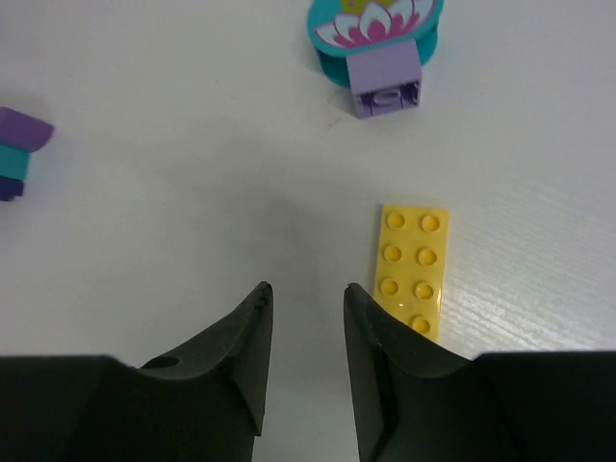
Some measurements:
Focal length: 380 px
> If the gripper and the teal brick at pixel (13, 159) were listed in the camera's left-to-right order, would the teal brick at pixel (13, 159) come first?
yes
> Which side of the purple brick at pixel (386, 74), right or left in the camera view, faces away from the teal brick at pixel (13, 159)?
right
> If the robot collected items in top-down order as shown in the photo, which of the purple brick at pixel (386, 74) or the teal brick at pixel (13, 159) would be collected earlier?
the purple brick
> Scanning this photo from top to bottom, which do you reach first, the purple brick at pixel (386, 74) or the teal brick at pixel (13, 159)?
the purple brick
